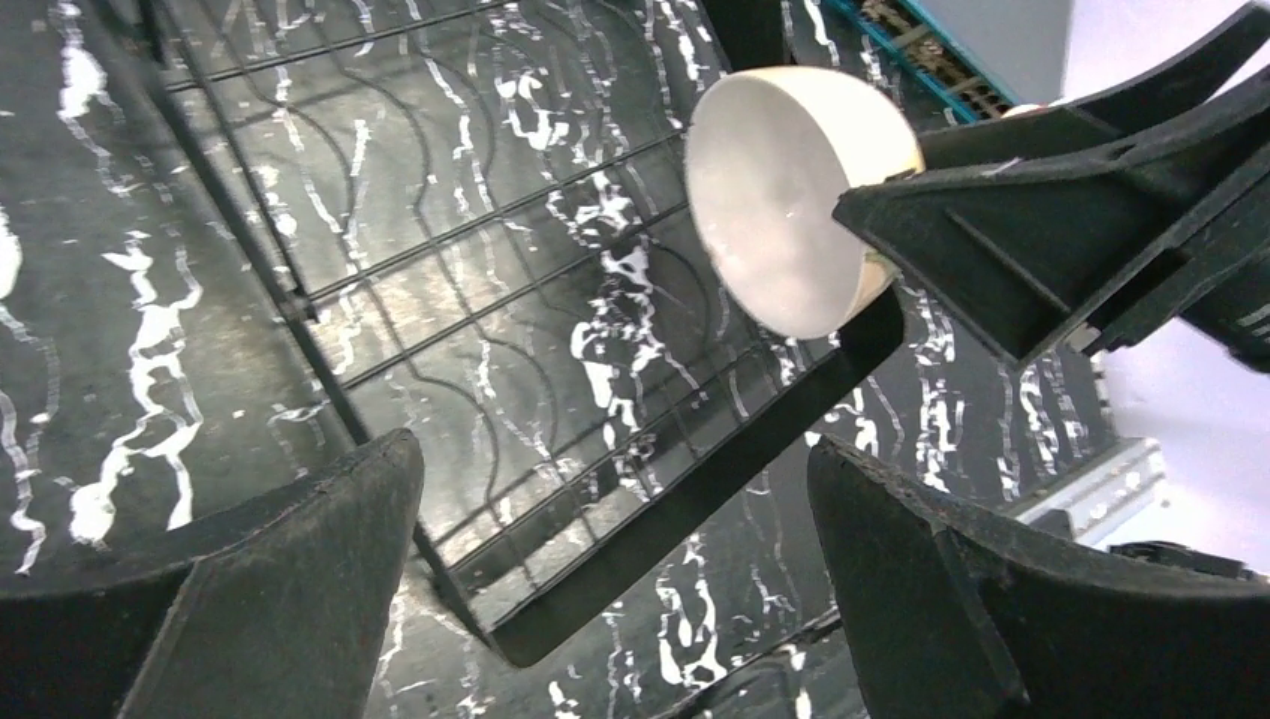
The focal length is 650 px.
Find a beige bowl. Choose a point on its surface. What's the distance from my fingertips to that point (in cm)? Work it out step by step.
Where the fingertips would meet: pixel (612, 443), depth ~ 14.9 cm
Beige bowl: pixel (800, 135), depth ~ 25.8 cm
Ahead = object depth - fingertip depth = 25.8 - 14.9 = 10.9 cm
Right of the fingertips ~ 7.3 cm
Down from the fingertips ~ -11.0 cm
Total distance = sqrt(ahead**2 + right**2 + down**2) = sqrt(10.9**2 + 7.3**2 + (-11.0)**2) = 17.1 cm
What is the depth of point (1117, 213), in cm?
17.9
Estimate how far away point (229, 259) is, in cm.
26.4
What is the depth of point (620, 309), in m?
0.356
